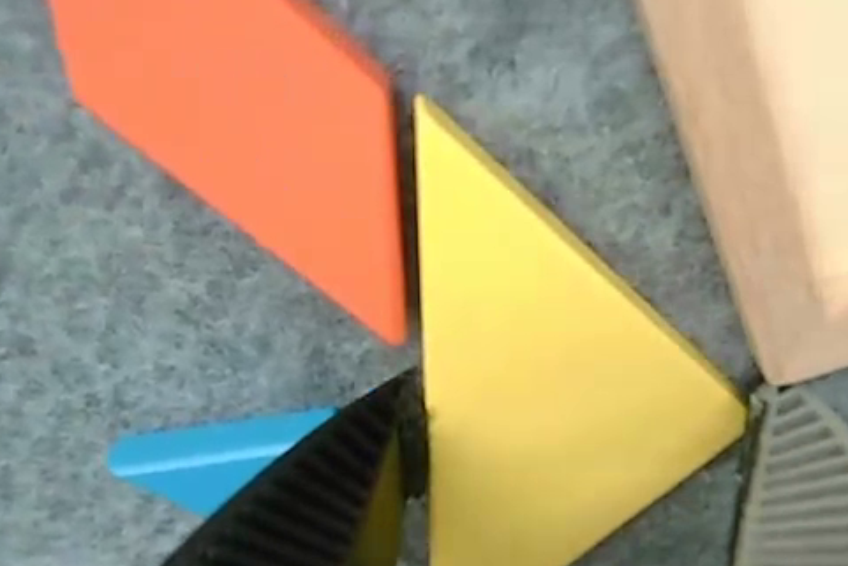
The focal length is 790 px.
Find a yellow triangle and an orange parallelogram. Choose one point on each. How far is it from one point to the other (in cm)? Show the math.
Yellow triangle: pixel (535, 364), depth ≈ 10.9 cm
Orange parallelogram: pixel (219, 83), depth ≈ 8.7 cm
Gap across the image ≈ 4.9 cm
Depth gap = 10.9 - 8.7 = 2.2 cm
Straight-line distance = √(gap across the image² + depth gap²) = √(4.9² + 2.2²) = 5.4 cm
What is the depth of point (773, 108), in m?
0.098
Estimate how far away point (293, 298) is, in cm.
11.2
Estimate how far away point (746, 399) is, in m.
0.120
